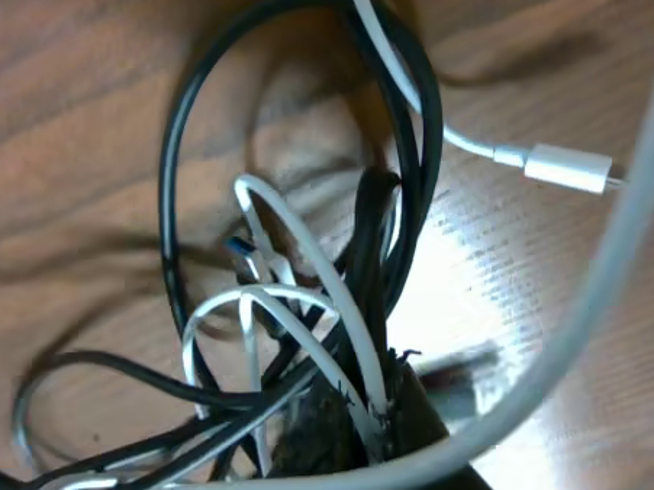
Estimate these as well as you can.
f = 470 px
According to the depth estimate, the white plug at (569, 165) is 125 millimetres from the camera.
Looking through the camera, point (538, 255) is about 144 millimetres away.
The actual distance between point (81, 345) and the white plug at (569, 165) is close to 170 millimetres.
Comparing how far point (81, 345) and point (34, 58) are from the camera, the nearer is point (34, 58).
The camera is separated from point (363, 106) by 124 millimetres.
